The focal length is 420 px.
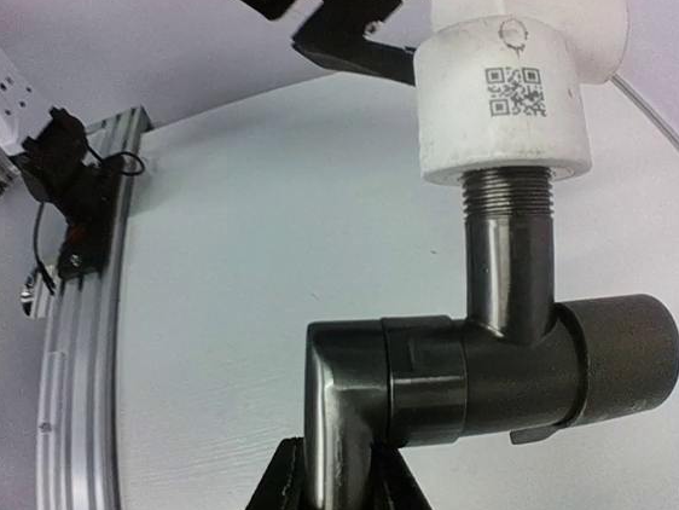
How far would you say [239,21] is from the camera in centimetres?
50.1

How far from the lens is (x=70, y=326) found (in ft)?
1.276

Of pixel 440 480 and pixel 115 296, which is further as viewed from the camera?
pixel 115 296

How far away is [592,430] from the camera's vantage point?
267mm

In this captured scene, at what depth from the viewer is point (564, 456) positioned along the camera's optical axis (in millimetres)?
262

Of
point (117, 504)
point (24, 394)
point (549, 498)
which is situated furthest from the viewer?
point (24, 394)

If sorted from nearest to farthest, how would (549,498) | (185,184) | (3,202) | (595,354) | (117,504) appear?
(595,354)
(549,498)
(117,504)
(185,184)
(3,202)

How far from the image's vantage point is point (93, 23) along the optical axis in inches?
17.61

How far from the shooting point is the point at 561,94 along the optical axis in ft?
0.239

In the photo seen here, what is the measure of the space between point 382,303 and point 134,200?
0.353 metres

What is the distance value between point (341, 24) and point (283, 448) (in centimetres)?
13.6

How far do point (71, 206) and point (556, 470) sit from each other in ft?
1.832

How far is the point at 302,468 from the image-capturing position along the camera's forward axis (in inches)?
3.23

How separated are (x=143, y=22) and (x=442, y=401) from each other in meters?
0.599

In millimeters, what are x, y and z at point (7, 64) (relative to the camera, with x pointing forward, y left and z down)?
(298, 337, -191)

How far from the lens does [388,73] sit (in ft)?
0.416

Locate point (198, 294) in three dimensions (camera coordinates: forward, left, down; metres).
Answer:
(0.401, 0.141, 0.040)

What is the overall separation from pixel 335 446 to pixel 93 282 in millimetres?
445

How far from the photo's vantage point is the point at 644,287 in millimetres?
321

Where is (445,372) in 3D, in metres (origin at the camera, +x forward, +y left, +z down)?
(0.077, -0.020, 0.023)

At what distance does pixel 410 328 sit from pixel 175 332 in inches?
13.75

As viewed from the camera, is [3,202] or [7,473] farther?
[3,202]

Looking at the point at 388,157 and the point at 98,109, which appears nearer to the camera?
the point at 388,157
